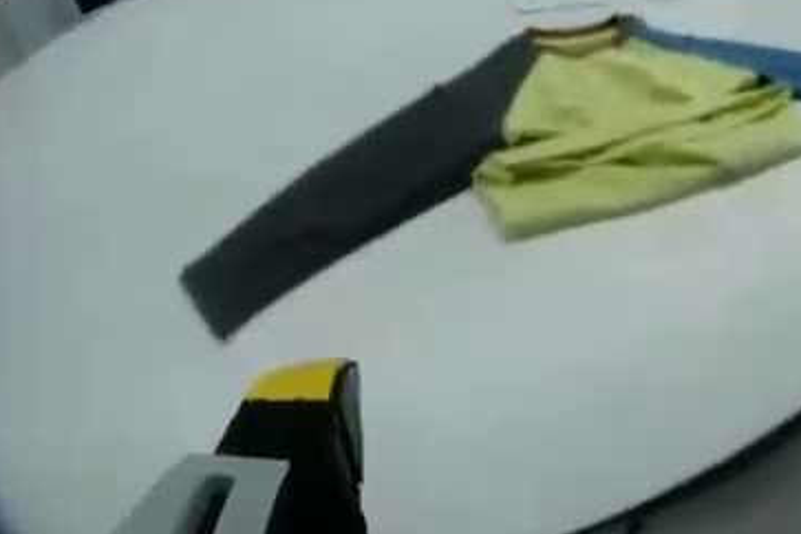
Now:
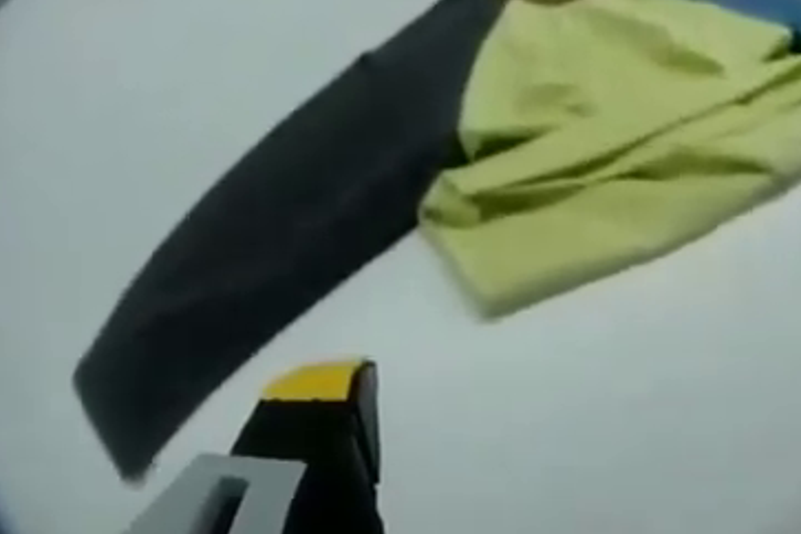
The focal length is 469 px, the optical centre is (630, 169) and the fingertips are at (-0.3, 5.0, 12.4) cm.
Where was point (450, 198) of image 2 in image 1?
[494, 168]
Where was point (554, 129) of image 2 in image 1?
[567, 131]
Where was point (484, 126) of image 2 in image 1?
[520, 128]
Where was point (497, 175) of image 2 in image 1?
[526, 155]
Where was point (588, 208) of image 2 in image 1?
[585, 181]
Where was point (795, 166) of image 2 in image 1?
[744, 164]
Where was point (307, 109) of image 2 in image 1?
[395, 118]
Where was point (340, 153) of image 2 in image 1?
[420, 143]
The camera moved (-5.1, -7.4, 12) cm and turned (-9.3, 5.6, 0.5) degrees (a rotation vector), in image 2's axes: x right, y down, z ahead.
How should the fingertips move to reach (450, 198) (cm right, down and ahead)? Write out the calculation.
Same point in image 1: (494, 168)
Lens distortion: small
Without the rotation = (494, 168) rotated by (9.3, -5.6, -0.5) degrees = (440, 91)
Shift in y = 91 − 198 = -107 px
Pixels from centre = 91 − 169 = -78 px
Depth = (focal length × move down − pixels from centre × move ahead) ÷ shift = (469 × (-7.4) − (-78) × 12) ÷ (-107) = (-3470.6 − (-936)) ÷ (-107) = -2534.6 ÷ (-107) = 23.7 cm
Right of the camera ≈ -9.6 cm
Down from the camera ≈ 1.6 cm
Offset = (right, down, depth) − fingertips = (-9.6, 1.6, 23.7) − (-0.3, 5.0, 12.4) = (-9.3, -3.4, 11.3) cm
Between the fingers? no
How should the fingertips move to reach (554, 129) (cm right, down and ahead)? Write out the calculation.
Same point in image 1: (567, 131)
Lens distortion: small
Without the rotation = (567, 131) rotated by (9.3, -5.6, -0.5) degrees = (516, 52)
Shift in y = 52 − 129 = -77 px
Pixels from centre = 52 − 169 = -117 px
Depth = (focal length × move down − pixels from centre × move ahead) ÷ shift = (469 × (-7.4) − (-117) × 12) ÷ (-77) = (-3470.6 − (-1404)) ÷ (-77) = -2066.6 ÷ (-77) = 26.8 cm
Right of the camera = (x − centre x) × depth ÷ focal length = (554 − 630) × 26.8 ÷ 469 = -4.3 cm
Down from the camera = (y − centre y) × depth ÷ focal length = (129 − 169) × 26.8 ÷ 469 = -2.3 cm
Offset = (right, down, depth) − fingertips = (-4.3, -2.3, 26.8) − (-0.3, 5.0, 12.4) = (-4.0, -7.3, 14.4) cm
Between the fingers? no
